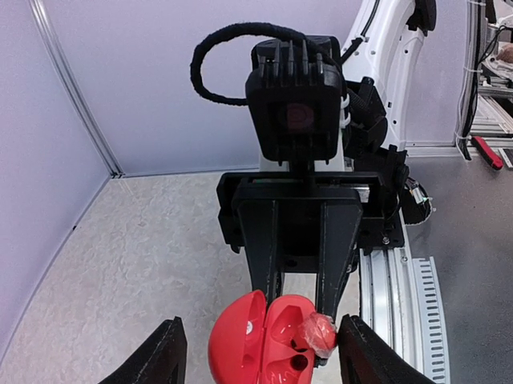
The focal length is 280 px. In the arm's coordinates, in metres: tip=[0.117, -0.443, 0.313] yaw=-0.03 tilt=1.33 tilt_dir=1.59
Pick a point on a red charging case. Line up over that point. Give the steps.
Red charging case: at (252, 351)
Spot straight below the gripper: (263, 336)
Gap right in the picture ≈ -0.005 m
Gap up in the picture ≈ -0.006 m
Picture right, in the arm's axes = (cos(yaw), sin(yaw)) = (cos(-0.03), sin(-0.03)) = (1.000, -0.030)
Picture up, in the arm's axes = (-sin(yaw), cos(yaw)) = (0.030, 1.000)
Move = gap right × picture right + gap up × picture up = -0.005 × (1.000, -0.030) + (-0.006) × (0.030, 1.000) = (-0.005, -0.006) m
New position = tip + move = (0.117, -0.443) + (-0.005, -0.006) = (0.112, -0.449) m
Distance to move = √((-0.005)² + (-0.006)²) = 0.008 m
Lined up before moving (within 0.02 m)? 0.008 < 0.02, so yes
